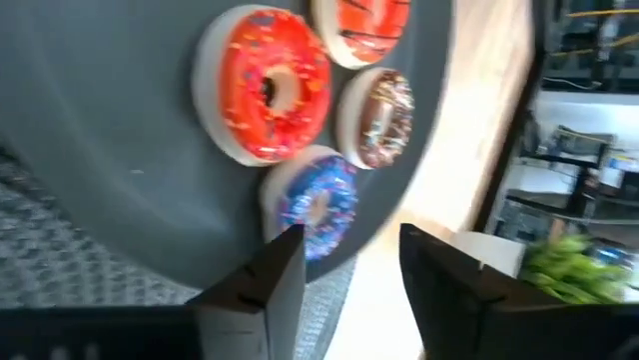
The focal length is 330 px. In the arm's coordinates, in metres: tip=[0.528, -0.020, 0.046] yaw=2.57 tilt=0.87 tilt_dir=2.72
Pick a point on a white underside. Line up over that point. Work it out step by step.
White underside: pixel (276, 184)
Spot straight below the gripper: (305, 219)
Offset right in the image ≈ -0.006 m
Offset up in the image ≈ 0.014 m
Image right, in the arm's axes = (cos(yaw), sin(yaw)) = (cos(2.57), sin(2.57)) = (-0.841, 0.541)
Image up, in the arm's axes = (-sin(yaw), cos(yaw)) = (-0.541, -0.841)
Move = offset right × image right + offset up × image up = -0.006 × (-0.841, 0.541) + 0.014 × (-0.541, -0.841) = (-0.003, -0.015) m
New position = tip + move = (0.528, -0.020) + (-0.003, -0.015) = (0.525, -0.035) m
Length of the move = √((-0.003)² + (-0.015)²) = 0.015 m
Already lined up (within 0.02 m)? 0.015 < 0.02, so yes
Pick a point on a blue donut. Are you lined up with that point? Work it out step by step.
Blue donut: pixel (324, 179)
Spot straight below the gripper: (305, 219)
Offset right in the image ≈ 0.008 m
Offset up in the image ≈ 0.015 m
Image right, in the arm's axes = (cos(yaw), sin(yaw)) = (cos(2.57), sin(2.57)) = (-0.841, 0.541)
Image up, in the arm's axes = (-sin(yaw), cos(yaw)) = (-0.541, -0.841)
Move = offset right × image right + offset up × image up = 0.008 × (-0.841, 0.541) + 0.015 × (-0.541, -0.841) = (-0.015, -0.008) m
New position = tip + move = (0.528, -0.020) + (-0.015, -0.008) = (0.513, -0.028) m
Length of the move = √((-0.015)² + (-0.008)²) = 0.017 m
Lined up (within 0.02 m)? 0.017 < 0.02, so yes
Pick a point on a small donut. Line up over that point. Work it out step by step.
Small donut: pixel (261, 81)
Spot straight below the gripper: (305, 219)
Offset right in the image ≈ -0.021 m
Offset up in the image ≈ 0.049 m
Image right, in the arm's axes = (cos(yaw), sin(yaw)) = (cos(2.57), sin(2.57)) = (-0.841, 0.541)
Image up, in the arm's axes = (-sin(yaw), cos(yaw)) = (-0.541, -0.841)
Move = offset right × image right + offset up × image up = -0.021 × (-0.841, 0.541) + 0.049 × (-0.541, -0.841) = (-0.009, -0.053) m
New position = tip + move = (0.528, -0.020) + (-0.009, -0.053) = (0.519, -0.073) m
Length of the move = √((-0.009)² + (-0.053)²) = 0.054 m
Already lined up (within 0.02 m)? 0.054 ≥ 0.02, so no
